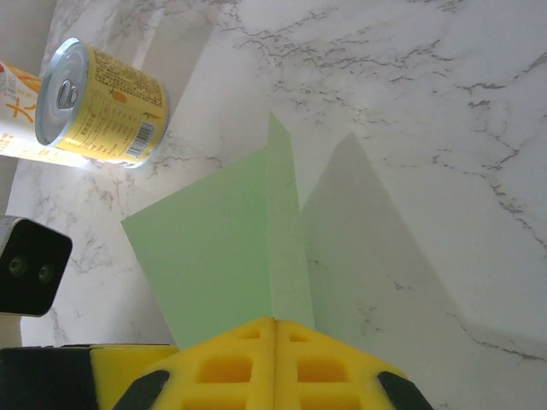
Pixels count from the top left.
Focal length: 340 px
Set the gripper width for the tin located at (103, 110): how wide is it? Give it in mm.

93 mm

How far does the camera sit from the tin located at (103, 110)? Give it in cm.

21.4 cm

